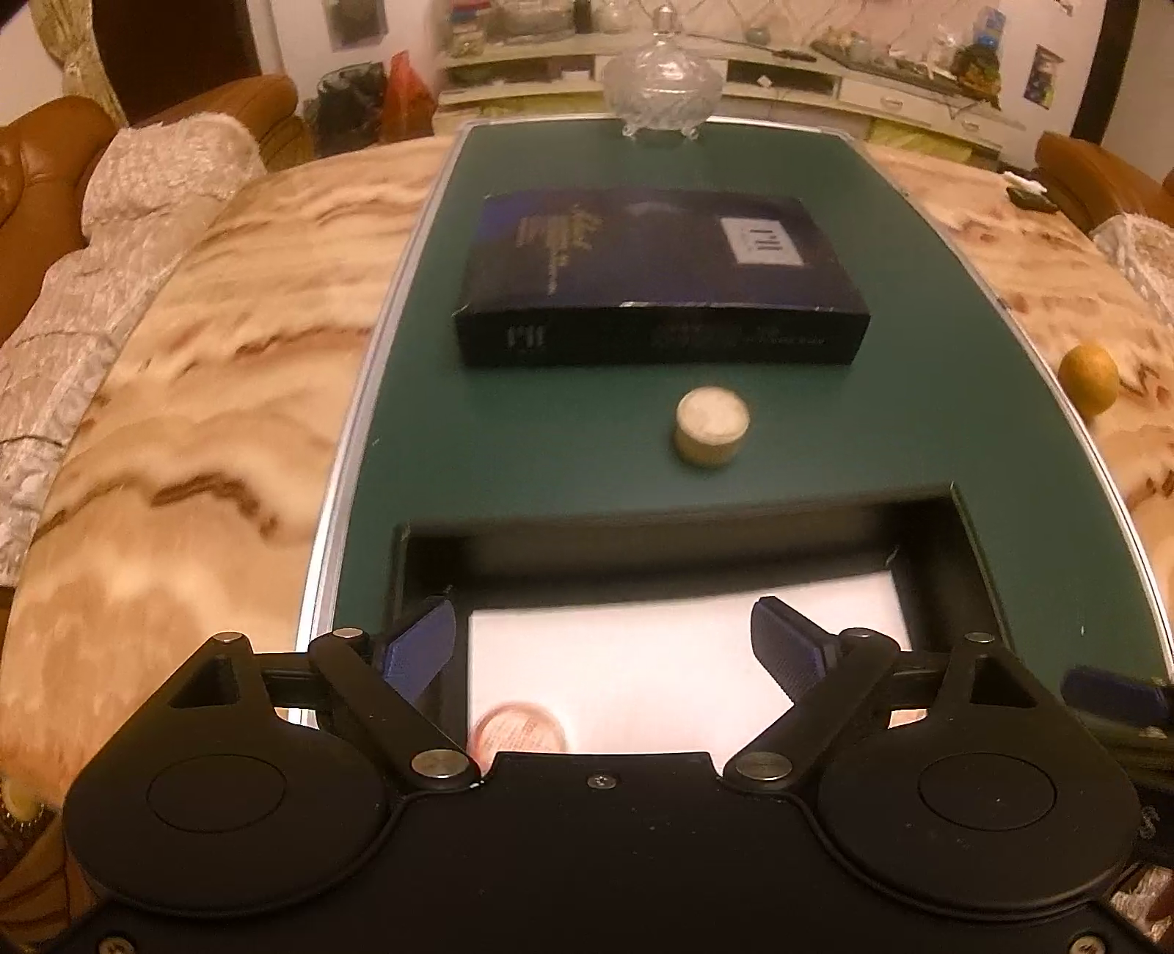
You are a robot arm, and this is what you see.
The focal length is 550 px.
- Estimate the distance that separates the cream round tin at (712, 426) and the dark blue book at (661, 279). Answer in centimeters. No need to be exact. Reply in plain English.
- distance from the cream round tin at (712, 426) to the dark blue book at (661, 279) is roughly 11 cm
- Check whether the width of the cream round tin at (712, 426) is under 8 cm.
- Yes
